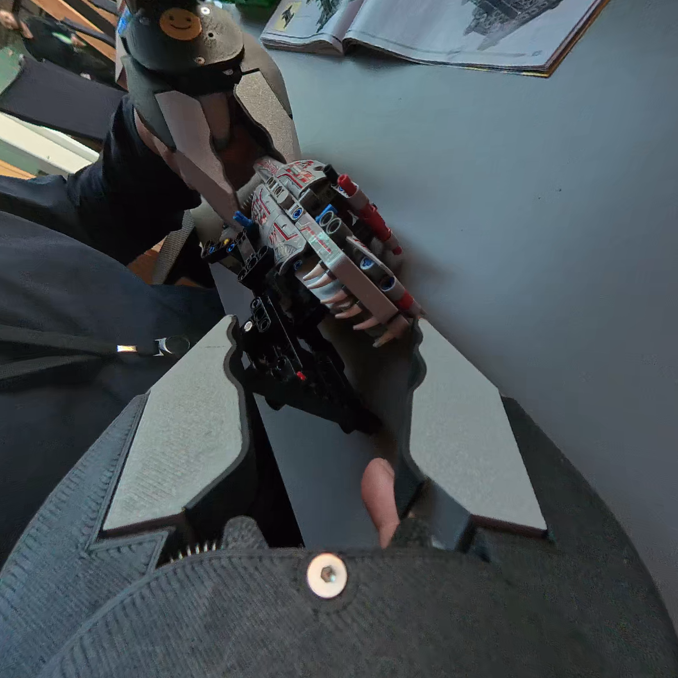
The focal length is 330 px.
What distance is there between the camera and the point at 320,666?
0.040 m

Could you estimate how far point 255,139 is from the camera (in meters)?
0.238

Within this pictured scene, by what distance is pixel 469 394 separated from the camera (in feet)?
0.302

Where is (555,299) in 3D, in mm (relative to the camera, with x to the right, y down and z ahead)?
(85, -15, 133)

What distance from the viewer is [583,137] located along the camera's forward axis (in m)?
0.143

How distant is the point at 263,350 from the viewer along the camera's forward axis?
0.145m

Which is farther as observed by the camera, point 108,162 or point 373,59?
point 108,162

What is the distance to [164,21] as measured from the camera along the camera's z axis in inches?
8.48

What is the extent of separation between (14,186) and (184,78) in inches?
11.68

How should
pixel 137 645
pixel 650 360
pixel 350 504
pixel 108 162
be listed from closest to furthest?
pixel 137 645, pixel 650 360, pixel 350 504, pixel 108 162

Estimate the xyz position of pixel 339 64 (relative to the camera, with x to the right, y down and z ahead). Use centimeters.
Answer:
(-0.1, -22.9, 28.5)

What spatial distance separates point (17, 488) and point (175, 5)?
335mm

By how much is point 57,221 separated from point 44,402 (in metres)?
0.244

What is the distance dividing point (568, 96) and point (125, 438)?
0.212m

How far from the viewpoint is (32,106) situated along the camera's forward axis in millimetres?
1025

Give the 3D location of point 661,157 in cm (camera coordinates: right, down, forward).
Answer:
(11.4, -6.3, 12.4)

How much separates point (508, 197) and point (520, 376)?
83 mm

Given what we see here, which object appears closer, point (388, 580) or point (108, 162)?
point (388, 580)

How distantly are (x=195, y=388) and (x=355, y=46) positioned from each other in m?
0.314

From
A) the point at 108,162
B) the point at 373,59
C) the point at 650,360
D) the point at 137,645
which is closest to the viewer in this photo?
the point at 137,645

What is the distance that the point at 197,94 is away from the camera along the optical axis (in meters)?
0.226

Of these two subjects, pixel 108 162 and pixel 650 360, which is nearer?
pixel 650 360

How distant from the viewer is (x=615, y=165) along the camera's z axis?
133mm
